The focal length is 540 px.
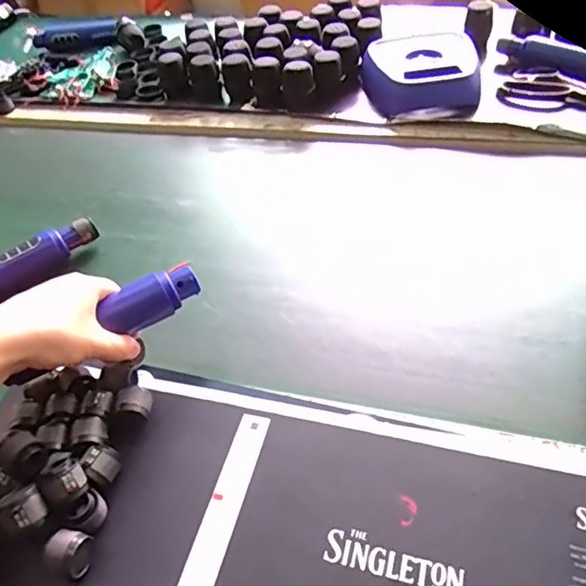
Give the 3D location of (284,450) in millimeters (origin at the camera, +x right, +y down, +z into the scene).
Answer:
(-7, 124, 428)

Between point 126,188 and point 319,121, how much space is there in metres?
0.282

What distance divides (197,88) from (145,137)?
0.120 meters

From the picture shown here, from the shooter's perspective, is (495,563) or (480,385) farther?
(480,385)

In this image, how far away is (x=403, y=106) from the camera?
74.7 cm

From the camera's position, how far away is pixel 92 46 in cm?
103.4

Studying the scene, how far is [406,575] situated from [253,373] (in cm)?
21.3

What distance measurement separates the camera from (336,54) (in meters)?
0.776

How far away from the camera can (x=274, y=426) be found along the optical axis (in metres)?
0.443

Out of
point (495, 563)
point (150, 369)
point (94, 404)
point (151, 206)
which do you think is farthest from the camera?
point (151, 206)

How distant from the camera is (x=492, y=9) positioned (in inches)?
32.46

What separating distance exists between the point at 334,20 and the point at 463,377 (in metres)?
0.637

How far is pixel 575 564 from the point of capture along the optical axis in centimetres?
35.2

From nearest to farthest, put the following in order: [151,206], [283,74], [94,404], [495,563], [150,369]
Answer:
1. [495,563]
2. [94,404]
3. [150,369]
4. [151,206]
5. [283,74]

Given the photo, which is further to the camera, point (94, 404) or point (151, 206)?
point (151, 206)

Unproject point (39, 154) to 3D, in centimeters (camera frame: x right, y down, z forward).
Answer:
(-42.0, -22.9, 90.1)

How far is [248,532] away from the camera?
1.273 feet

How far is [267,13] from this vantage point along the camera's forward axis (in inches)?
35.33

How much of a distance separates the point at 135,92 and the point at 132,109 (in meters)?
0.045

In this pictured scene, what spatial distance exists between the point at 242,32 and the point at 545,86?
48.5cm

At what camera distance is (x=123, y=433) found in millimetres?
444

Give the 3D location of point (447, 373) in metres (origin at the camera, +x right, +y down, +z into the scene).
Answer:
(0.135, 0.071, 0.475)

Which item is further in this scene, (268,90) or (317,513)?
(268,90)
